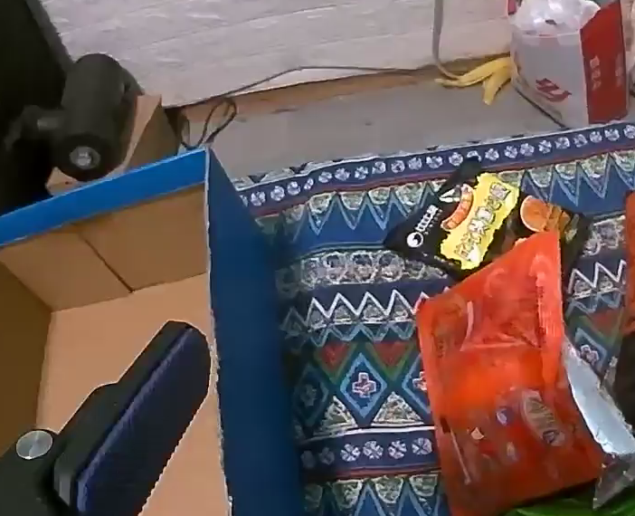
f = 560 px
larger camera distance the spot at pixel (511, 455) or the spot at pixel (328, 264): The spot at pixel (328, 264).
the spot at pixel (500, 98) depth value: 94 centimetres.
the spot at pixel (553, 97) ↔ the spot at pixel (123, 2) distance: 76 centimetres.
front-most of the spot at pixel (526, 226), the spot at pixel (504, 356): The spot at pixel (504, 356).
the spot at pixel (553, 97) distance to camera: 78 centimetres.
